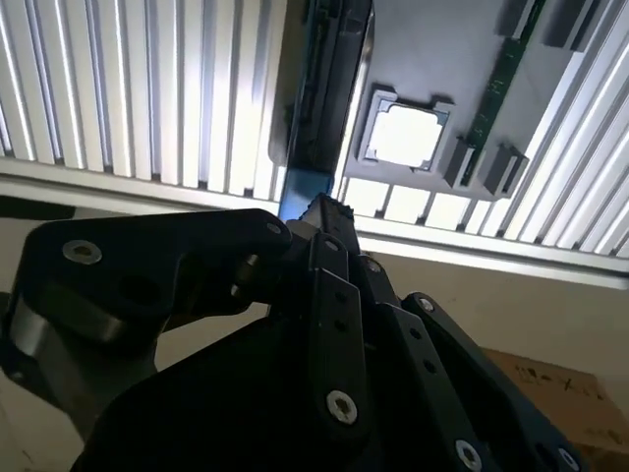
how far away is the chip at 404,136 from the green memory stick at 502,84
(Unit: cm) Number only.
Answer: 7.5
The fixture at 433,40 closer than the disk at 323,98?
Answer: No
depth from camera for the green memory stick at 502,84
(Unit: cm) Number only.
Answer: 27.0
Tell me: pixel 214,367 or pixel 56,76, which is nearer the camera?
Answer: pixel 214,367
